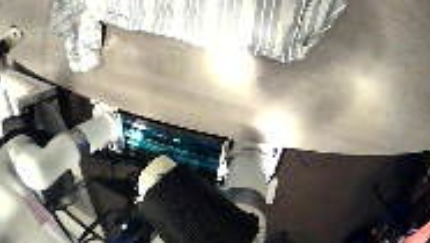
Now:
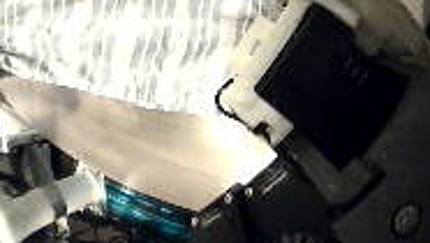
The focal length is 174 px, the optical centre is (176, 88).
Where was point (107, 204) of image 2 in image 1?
[124, 141]
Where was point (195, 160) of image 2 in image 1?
[204, 86]
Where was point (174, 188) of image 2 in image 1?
[187, 112]
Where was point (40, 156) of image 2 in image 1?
[51, 112]
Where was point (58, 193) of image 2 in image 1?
[81, 135]
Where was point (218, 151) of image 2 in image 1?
[224, 77]
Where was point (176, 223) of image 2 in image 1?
[187, 150]
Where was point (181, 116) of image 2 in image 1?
[192, 49]
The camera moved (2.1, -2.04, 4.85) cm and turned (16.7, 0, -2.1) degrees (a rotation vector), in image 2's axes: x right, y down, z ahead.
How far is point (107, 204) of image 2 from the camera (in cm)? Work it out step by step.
In image 1: (124, 141)
Lens distortion: too large to triangulate
Depth by eye ≈ 44.6 cm
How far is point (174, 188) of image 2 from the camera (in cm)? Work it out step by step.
In image 1: (187, 112)
Lens distortion: too large to triangulate
Depth by eye ≈ 26.0 cm
